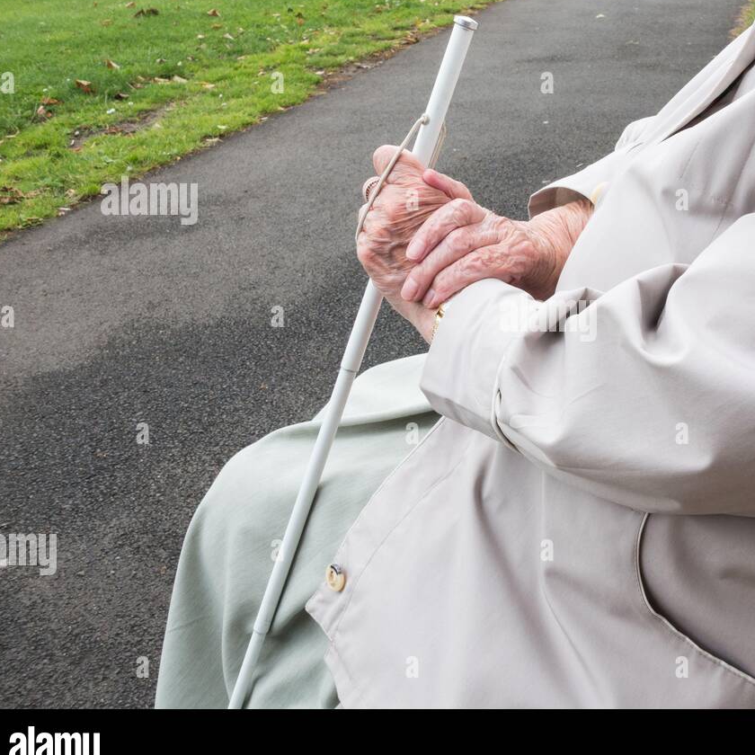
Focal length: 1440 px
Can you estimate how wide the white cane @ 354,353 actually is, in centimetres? About 1.3 centimetres, judging by the image.
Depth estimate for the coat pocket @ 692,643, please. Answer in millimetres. Approximately 1070 millimetres.
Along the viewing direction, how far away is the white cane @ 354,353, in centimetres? Its depth is about 130.4 centimetres.
